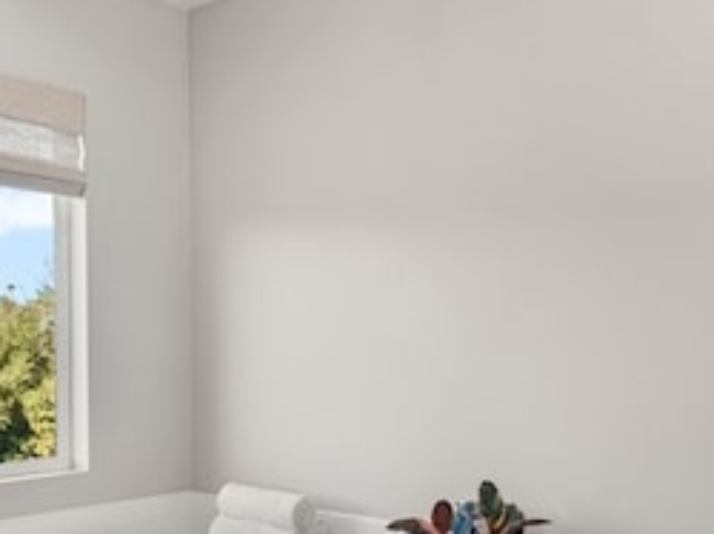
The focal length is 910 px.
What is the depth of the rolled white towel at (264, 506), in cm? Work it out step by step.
Edges: (215, 498), (313, 514)
True size ≈ 35.0 cm
Size in the image = √((313 − 215)² + (514 − 498)²) = 99 px
Distance from the camera = focal length × true size ÷ size in the image = 910 × 35.0 ÷ 99 = 321.7 cm
